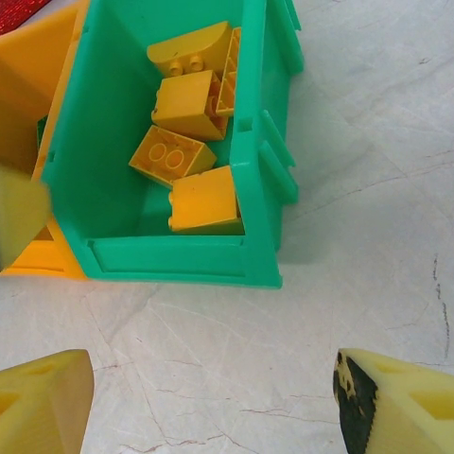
L/R of the yellow bin located at (16, 87) w.r.t. gripper: Left
Up or down in image to aim the fingers at the yellow bin located at (16, 87): Up
remaining fingertip advance to the yellow bin located at (16, 87): 25 centimeters
